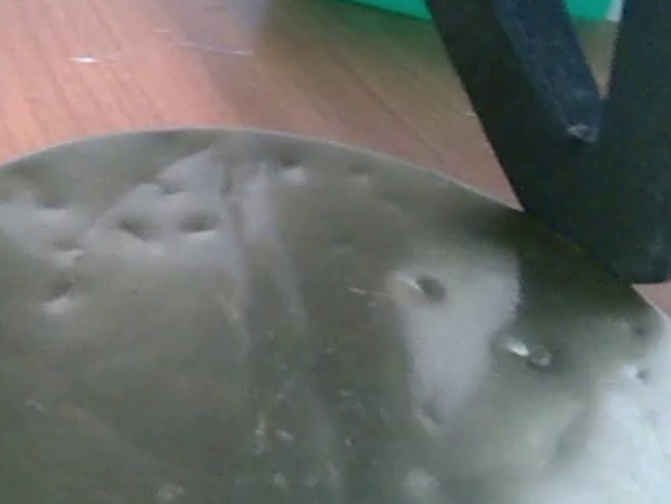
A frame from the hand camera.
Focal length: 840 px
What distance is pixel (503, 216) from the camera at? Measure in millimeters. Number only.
97

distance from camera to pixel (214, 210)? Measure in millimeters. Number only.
87

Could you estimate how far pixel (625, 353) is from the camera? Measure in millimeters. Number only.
83

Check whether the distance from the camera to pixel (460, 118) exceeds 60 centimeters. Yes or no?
no

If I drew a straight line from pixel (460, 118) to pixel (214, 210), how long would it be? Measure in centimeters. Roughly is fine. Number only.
17

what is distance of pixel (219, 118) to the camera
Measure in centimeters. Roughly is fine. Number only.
23

